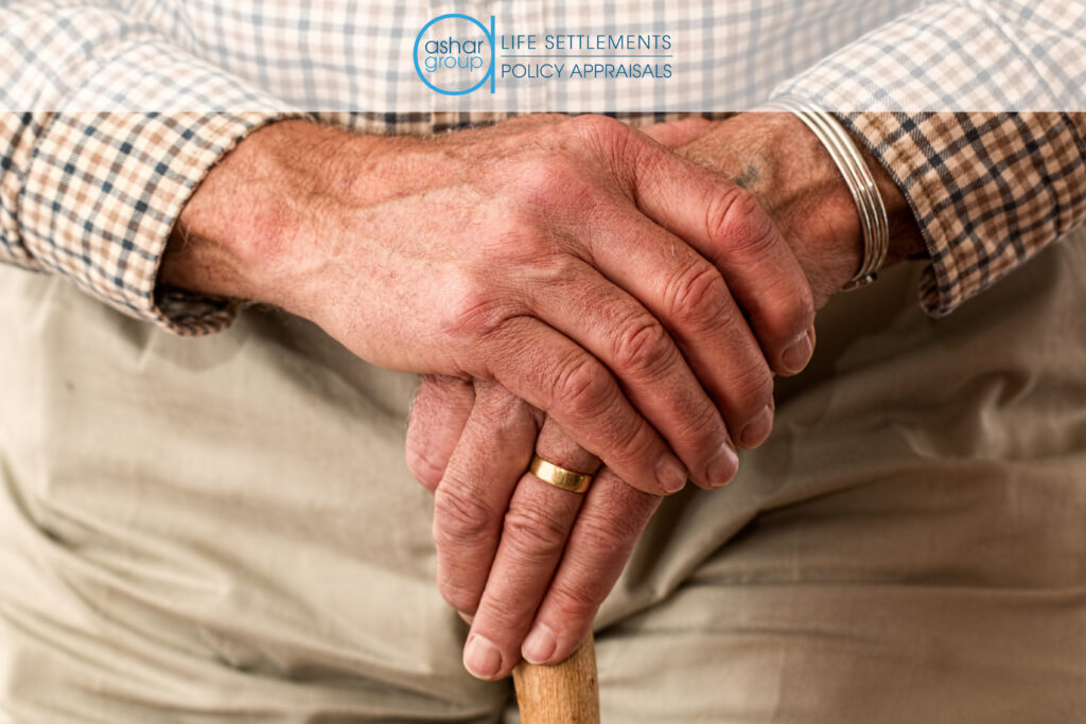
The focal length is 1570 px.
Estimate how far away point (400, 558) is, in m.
0.633
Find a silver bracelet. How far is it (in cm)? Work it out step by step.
Position in the image: (853, 180)
Endpoints: (803, 98), (880, 267)
Size in pixels = sqrt((880 - 803)^2 + (267 - 98)^2) = 186 px
Real size ≈ 6.7 cm
Depth = focal length * real size / size in pixels = 1570 * 6.7 / 186 = 56.6 cm
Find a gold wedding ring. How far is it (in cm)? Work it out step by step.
Position in the image: (559, 476)
Endpoints: (528, 465), (588, 487)
Size in pixels = sqrt((588 - 528)^2 + (487 - 465)^2) = 64 px
Real size ≈ 2.2 cm
Depth = focal length * real size / size in pixels = 1570 * 2.2 / 64 = 54.0 cm
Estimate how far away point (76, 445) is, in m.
0.644
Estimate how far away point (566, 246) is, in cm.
52.0
